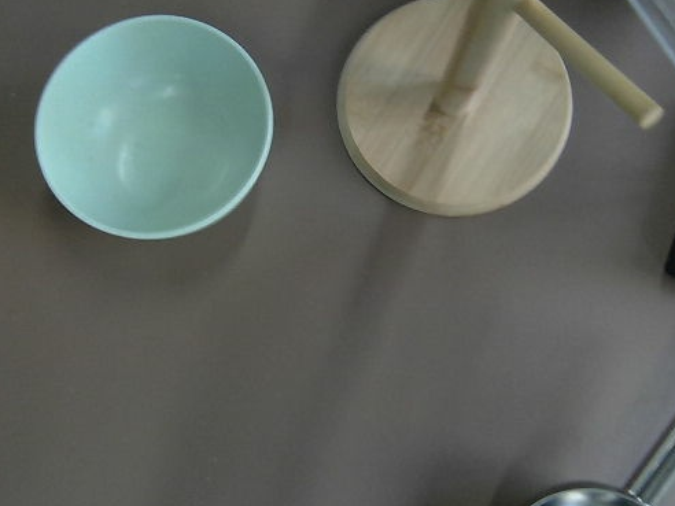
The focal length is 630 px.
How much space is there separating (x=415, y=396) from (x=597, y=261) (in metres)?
0.143

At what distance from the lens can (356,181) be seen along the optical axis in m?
0.410

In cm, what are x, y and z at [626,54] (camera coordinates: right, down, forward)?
(19.0, -13.1, 42.6)

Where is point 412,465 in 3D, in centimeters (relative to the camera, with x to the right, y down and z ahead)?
(4.5, 12.7, 37.8)

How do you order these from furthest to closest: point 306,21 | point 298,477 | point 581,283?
point 306,21 > point 581,283 > point 298,477

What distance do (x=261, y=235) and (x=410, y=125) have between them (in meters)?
0.118

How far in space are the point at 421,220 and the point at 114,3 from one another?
0.256 meters

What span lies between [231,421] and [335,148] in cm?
18.5

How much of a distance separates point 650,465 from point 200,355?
10.22 inches

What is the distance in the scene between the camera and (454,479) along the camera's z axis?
1.235ft

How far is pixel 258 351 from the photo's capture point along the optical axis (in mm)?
389

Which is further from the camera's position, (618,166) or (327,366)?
(618,166)

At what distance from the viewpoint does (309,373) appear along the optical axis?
0.387m

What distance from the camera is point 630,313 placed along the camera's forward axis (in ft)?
1.300

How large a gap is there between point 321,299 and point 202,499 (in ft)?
0.457

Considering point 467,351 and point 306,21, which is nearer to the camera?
point 467,351

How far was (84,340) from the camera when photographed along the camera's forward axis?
38.9cm

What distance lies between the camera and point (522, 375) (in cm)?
38.8

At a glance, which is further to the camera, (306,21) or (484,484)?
(306,21)

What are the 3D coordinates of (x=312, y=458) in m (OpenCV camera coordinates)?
(-0.015, 0.124, 0.378)

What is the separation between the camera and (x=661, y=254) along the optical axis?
0.404 m

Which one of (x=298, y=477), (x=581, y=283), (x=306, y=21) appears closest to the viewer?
(x=298, y=477)

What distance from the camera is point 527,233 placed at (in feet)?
1.329
